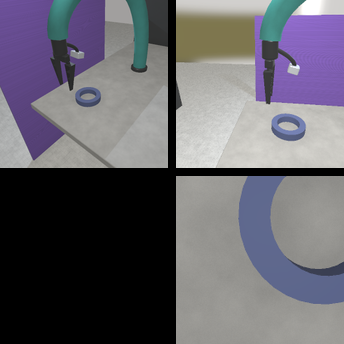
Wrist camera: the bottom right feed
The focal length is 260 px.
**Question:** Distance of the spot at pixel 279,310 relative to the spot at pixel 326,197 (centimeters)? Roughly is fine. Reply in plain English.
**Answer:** The straight-line distance between the spot at pixel 326,197 and the spot at pixel 279,310 is 9 cm.

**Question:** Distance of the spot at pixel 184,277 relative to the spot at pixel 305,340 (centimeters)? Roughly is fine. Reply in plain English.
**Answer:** The straight-line distance between the spot at pixel 305,340 and the spot at pixel 184,277 is 11 cm.

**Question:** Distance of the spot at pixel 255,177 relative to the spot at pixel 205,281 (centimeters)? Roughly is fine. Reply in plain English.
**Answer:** The straight-line distance between the spot at pixel 205,281 and the spot at pixel 255,177 is 8 cm.

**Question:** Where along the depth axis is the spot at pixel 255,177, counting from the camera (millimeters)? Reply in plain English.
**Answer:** The z-distance from the camera to the spot at pixel 255,177 is 157 mm.

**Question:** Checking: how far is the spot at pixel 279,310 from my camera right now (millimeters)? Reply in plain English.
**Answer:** Seen from the camera, the spot at pixel 279,310 lies at a depth of 197 mm.

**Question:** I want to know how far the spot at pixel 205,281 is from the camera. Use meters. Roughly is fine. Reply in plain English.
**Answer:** Along the camera's viewing axis, the spot at pixel 205,281 is 0.19 m out.

